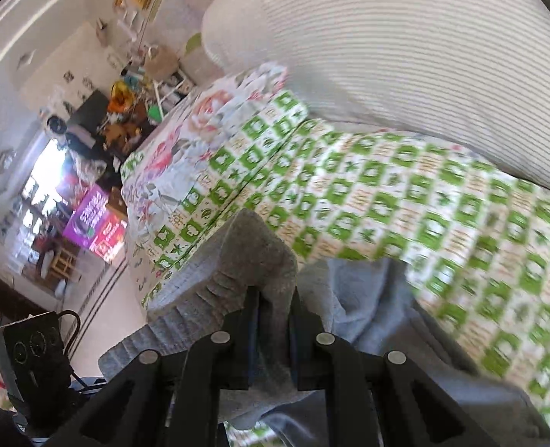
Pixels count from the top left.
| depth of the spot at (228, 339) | 7.6 centimeters |
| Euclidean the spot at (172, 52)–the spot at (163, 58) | 7.8 centimeters |
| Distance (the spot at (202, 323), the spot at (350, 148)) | 35.2 centimeters |
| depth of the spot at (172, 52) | 114.4 centimeters |
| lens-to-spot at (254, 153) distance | 45.4 centimeters |
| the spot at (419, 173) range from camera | 28.2 centimeters |
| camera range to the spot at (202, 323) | 12.7 centimeters |
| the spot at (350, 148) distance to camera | 37.1 centimeters |
